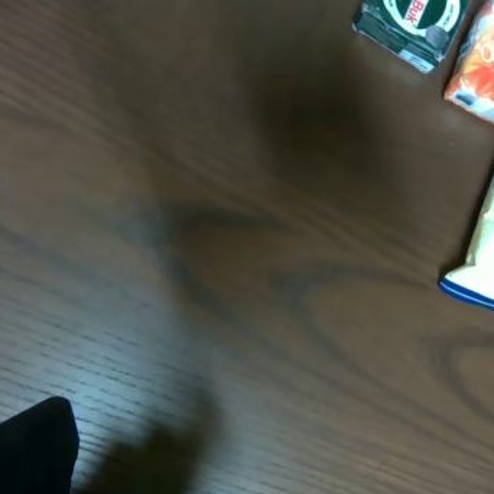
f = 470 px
(1) On which side, left or right, of the fingers is the teal packet seen at [412, 26]?
Solution: Right.
(2) depth from camera for the teal packet seen at [412, 26]
I need it in inches.
Solution: 11.4in.
(3) Work out whether, in its camera frame, the gripper shifts up or down to point straight at the teal packet seen at [412, 26].
Solution: Up.
